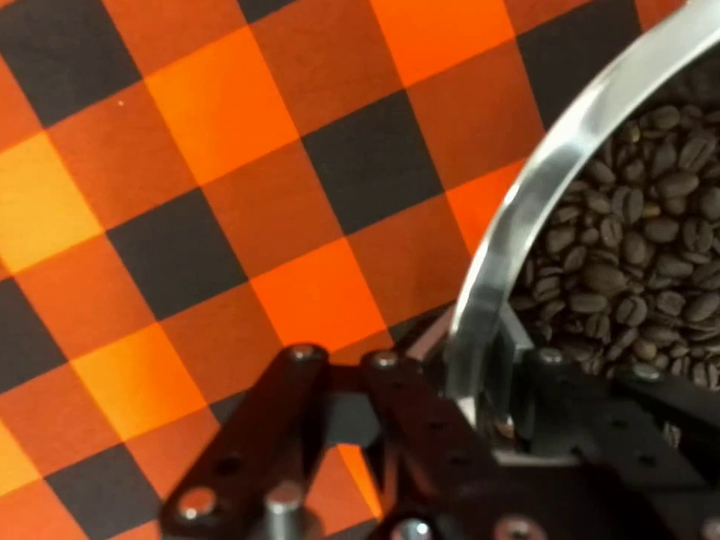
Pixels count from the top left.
<question>Depth ordering question: the silver dish seen at (525, 202) in front of the spot at pixel (346, 281) relative to the camera? Write 1 for yes and 0 for no.</question>
<answer>1</answer>
<question>Depth ordering question: the spot at pixel (522, 367) in front of the spot at pixel (647, 155) relative to the camera? Write 1 for yes and 0 for no.</question>
<answer>1</answer>
<question>Depth ordering question: the spot at pixel (198, 77) in front of the spot at pixel (415, 398) relative to the camera? Write 1 for yes and 0 for no.</question>
<answer>0</answer>
